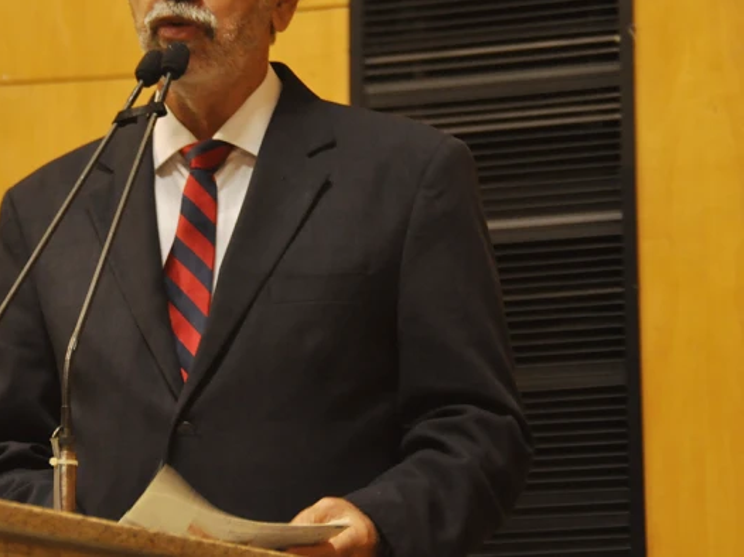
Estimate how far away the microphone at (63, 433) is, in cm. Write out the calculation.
Edge pixels: (172, 44), (54, 508)
Real size across the view ≈ 39.5 cm
Apparent size = sqrt((172 - 54)^2 + (508 - 44)^2) = 479 px
Focal length ≈ 4420 px
Distance from the camera = focal length * real size / apparent size = 4420 * 39.5 / 479 = 364.5 cm
